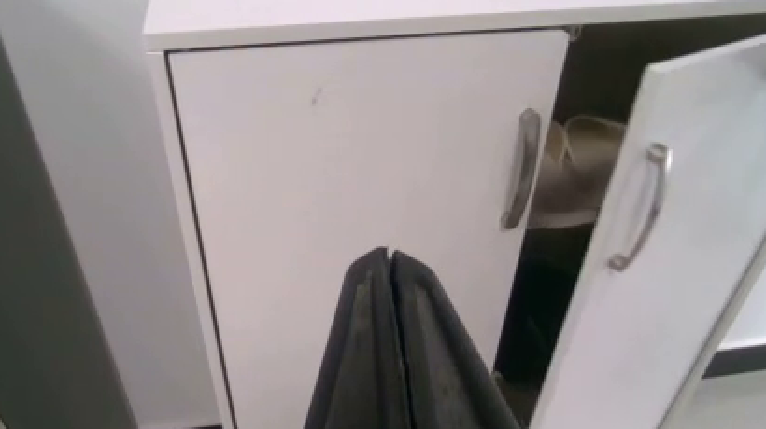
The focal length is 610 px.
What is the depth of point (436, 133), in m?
0.430
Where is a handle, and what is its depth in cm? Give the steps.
Pixel: (531, 120)
Opposite edges: (512, 228), (534, 110)
Apparent size = sqrt((534 - 512)^2 + (228 - 110)^2) = 120 px
True size: about 9.3 cm
Depth = focal length * true size / apparent size = 610 * 9.3 / 120 = 47.3 cm
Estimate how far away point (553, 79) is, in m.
0.419
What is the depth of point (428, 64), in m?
0.398
